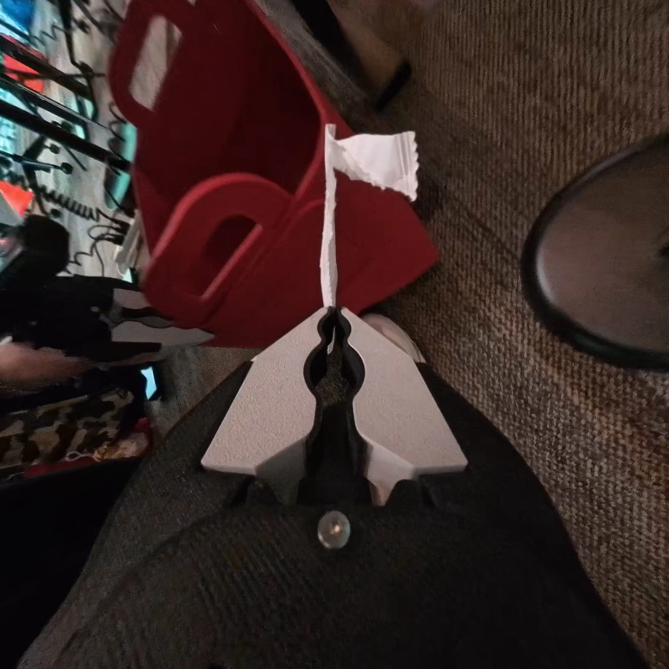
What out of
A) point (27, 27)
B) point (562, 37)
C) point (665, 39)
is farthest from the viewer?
point (27, 27)

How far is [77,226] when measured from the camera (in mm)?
1791

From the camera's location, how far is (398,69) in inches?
18.18

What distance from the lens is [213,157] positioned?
49.3 centimetres

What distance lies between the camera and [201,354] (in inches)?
31.91

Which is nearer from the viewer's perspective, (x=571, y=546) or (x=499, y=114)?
(x=571, y=546)

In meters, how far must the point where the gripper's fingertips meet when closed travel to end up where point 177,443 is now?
0.101

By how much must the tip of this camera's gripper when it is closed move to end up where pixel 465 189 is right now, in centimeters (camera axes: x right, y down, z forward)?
(19.4, -20.0, 26.3)

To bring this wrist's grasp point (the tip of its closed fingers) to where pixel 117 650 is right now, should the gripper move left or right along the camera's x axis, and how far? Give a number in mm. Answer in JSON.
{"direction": "left", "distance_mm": 29}

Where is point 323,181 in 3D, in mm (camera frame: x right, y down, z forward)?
(-9, -127, 233)

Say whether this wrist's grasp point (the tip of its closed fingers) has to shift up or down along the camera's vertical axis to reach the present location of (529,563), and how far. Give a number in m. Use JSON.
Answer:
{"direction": "down", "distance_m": 0.052}

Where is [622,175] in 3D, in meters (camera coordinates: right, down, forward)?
(0.309, -0.171, 0.301)

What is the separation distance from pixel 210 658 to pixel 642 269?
1.400 feet

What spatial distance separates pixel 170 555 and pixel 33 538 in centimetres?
33.6

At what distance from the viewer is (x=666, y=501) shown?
0.937ft

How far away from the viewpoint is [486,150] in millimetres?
402

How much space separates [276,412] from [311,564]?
0.037 metres

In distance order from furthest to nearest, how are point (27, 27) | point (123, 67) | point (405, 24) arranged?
1. point (27, 27)
2. point (405, 24)
3. point (123, 67)

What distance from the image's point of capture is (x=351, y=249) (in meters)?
0.312

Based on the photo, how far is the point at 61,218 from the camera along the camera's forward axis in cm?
205.3

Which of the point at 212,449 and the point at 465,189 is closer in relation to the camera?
the point at 212,449

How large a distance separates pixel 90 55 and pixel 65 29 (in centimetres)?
16.9

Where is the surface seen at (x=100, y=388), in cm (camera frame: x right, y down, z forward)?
(-59.2, 13.6, 70.9)

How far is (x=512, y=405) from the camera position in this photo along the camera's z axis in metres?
0.367

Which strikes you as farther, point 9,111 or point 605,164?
point 9,111

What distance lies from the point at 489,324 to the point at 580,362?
10.6 cm

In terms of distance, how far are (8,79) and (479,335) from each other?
8.763 ft
